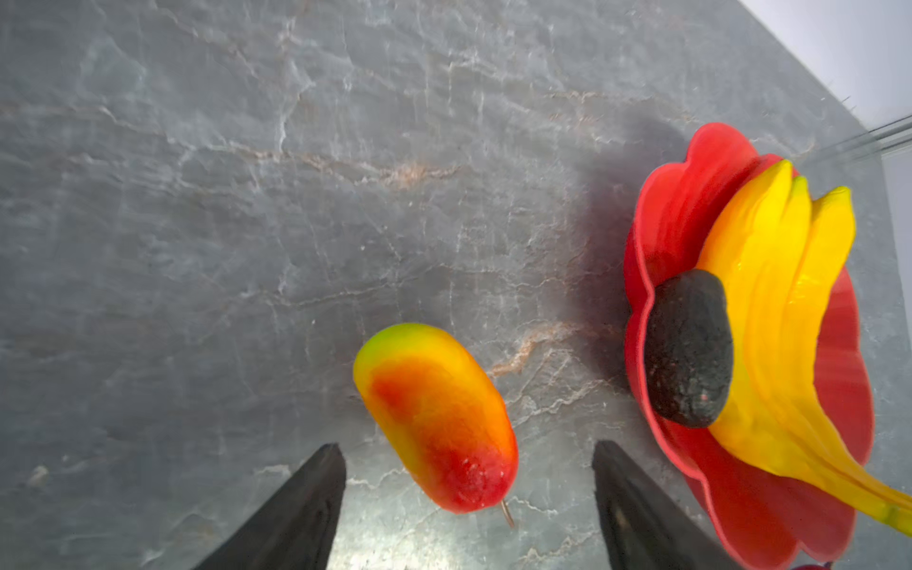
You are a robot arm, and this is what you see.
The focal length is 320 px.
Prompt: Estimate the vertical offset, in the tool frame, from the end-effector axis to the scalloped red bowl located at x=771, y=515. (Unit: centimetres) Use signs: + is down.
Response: 11.5

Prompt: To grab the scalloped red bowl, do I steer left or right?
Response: right

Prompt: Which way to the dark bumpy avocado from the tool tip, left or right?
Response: right

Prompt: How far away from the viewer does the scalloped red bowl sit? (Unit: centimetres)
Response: 19.1

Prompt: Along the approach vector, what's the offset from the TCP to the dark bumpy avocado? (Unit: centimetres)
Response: 8.7

